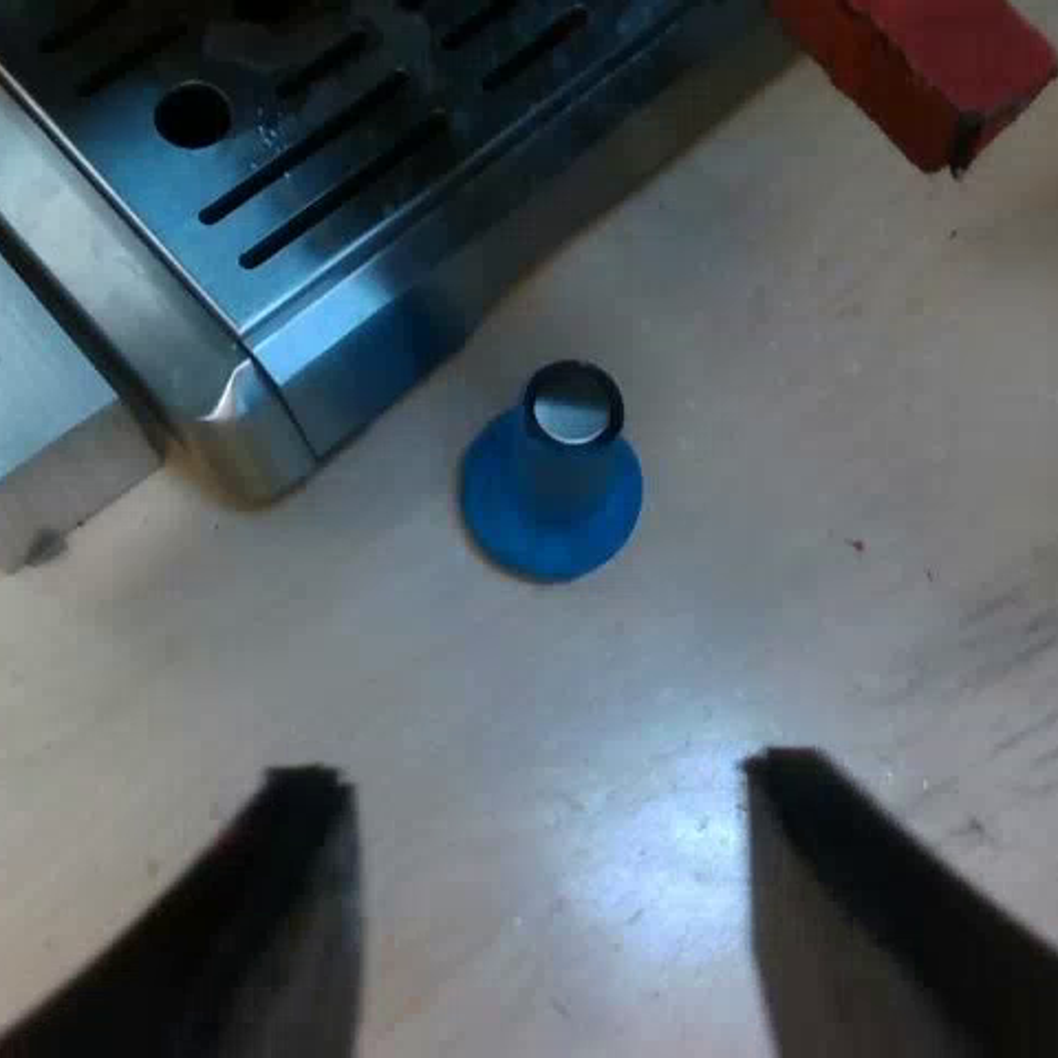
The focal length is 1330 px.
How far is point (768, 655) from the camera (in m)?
0.37
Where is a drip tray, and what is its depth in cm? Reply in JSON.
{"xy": [340, 175], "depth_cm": 34.0}
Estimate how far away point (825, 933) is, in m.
0.10
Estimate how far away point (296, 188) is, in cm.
33.8
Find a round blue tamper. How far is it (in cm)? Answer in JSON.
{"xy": [552, 474], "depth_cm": 32.2}
